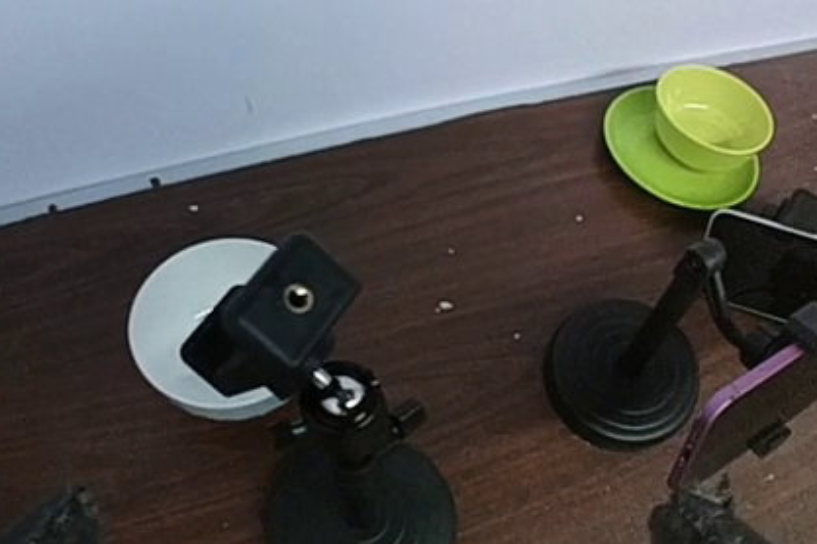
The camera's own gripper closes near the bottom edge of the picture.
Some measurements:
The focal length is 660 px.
Is the fingertip distance to the pink-backed phone shorter than 6.1 inches?
A. No
B. Yes
A
From fingertips to the white bowl near (191, 280), what's the distance?
A. 13.4 inches
B. 22.4 inches
C. 4.8 inches
D. 8.0 inches
A
